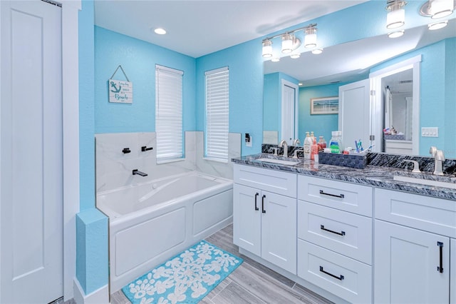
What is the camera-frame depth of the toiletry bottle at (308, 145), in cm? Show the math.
Opposite edges: (309, 132), (306, 158)
Actual span across the view ≈ 27.8 cm
Span in the image = √((309 − 306)² + (158 − 132)²) = 26 px
Focal length ≈ 220 px
Distance = focal length × actual span / span in the image = 220 × 27.8 / 26 = 235.2 cm
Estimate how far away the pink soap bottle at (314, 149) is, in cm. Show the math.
Opposite edges: (314, 136), (313, 160)
Actual span across the view ≈ 23.3 cm
Span in the image = √((314 − 313)² + (160 − 136)²) = 24 px
Distance = focal length × actual span / span in the image = 220 × 23.3 / 24 = 213.6 cm
